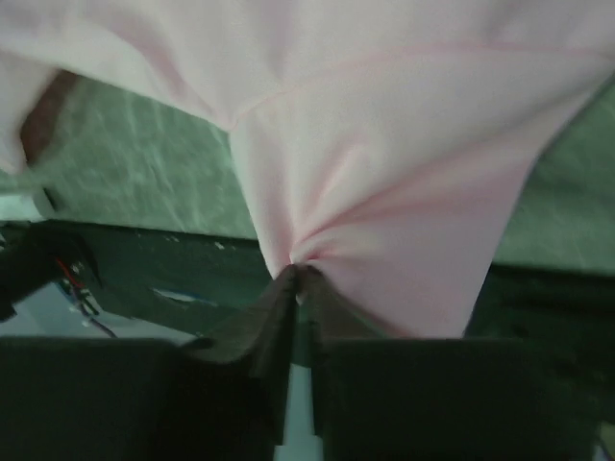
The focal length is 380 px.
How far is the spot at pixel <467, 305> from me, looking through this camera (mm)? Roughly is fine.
Approx. 164 millimeters.

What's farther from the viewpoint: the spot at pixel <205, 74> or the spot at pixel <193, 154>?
The spot at pixel <193, 154>.

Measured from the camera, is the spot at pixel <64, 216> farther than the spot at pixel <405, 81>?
Yes.

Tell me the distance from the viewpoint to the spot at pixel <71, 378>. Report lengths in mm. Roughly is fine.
Approx. 32 millimeters.

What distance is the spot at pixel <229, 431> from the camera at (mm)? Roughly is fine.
Approx. 64 millimeters.

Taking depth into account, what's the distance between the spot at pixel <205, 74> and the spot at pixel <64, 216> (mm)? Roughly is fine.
Approx. 324 millimeters.

